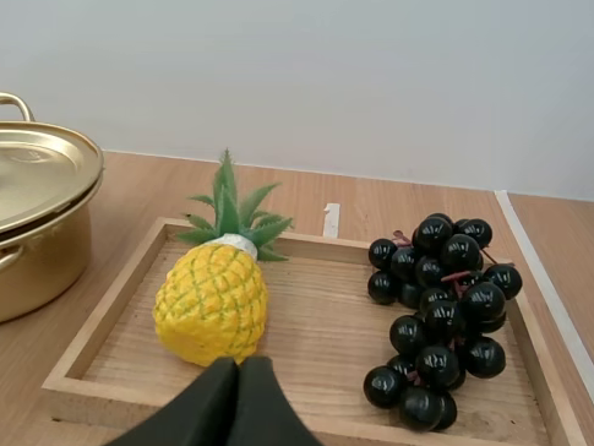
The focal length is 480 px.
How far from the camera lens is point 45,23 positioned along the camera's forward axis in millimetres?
438

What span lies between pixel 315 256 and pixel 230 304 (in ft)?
0.412

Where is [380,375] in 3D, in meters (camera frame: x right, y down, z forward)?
(0.041, 0.075, 0.229)

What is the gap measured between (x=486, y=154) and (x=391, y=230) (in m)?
0.134

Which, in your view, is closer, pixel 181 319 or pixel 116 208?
pixel 181 319

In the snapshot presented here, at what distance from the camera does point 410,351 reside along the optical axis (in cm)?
24.1

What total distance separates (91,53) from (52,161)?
0.170 m

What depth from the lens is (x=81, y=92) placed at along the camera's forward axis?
471 millimetres

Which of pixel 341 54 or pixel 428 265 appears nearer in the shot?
pixel 428 265

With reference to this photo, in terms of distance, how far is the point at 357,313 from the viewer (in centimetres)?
30.3

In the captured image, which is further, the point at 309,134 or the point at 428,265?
the point at 309,134

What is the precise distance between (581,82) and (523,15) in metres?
0.081

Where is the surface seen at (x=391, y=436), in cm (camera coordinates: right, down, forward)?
(4.3, 9.9, 21.3)

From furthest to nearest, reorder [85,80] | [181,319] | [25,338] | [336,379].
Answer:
[85,80], [25,338], [336,379], [181,319]

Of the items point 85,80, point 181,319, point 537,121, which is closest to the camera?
point 181,319

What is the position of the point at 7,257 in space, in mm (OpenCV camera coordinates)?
(-157, 19, 256)

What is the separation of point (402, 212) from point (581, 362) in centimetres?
19.0

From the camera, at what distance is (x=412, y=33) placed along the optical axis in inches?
16.00

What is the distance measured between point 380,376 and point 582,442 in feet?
0.320

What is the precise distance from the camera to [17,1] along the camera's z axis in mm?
430

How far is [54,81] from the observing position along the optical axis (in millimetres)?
468

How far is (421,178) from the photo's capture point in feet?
1.560

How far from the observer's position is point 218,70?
1.454ft
